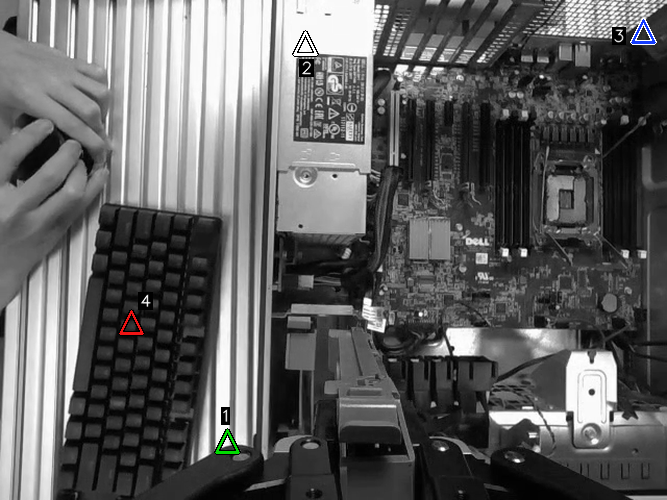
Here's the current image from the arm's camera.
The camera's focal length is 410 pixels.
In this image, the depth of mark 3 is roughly 40.0 cm.
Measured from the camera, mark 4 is 40.7 cm away.
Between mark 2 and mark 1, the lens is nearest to mark 2.
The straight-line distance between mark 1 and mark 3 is 59.5 cm.
